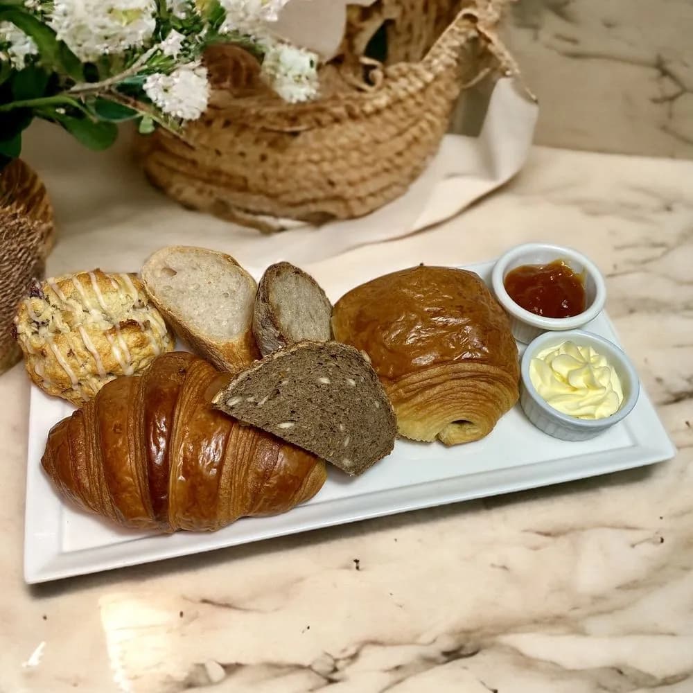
Range to the scone with icing drizzle?
59.3 cm.
If I'm looking through this camera, how far away is the white rectangular plate?
58.6 cm.
Determine whether the glazed pastry at (174, 453) is positioned at a distance of less than 76 cm from the camera.
Yes.
